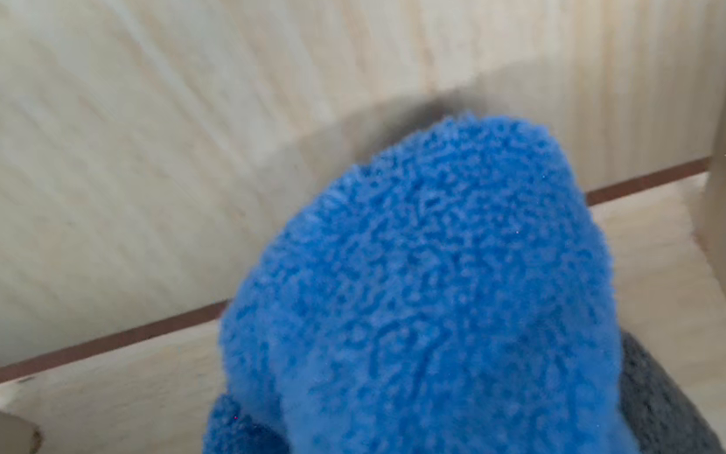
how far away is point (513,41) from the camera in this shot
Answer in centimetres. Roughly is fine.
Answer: about 9 cm
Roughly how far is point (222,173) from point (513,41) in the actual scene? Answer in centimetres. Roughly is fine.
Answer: about 5 cm
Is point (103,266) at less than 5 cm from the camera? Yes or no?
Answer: no
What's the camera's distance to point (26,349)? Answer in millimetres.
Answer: about 149 mm
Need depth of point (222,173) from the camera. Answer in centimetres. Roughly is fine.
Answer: about 11 cm
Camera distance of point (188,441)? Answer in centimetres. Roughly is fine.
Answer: about 16 cm
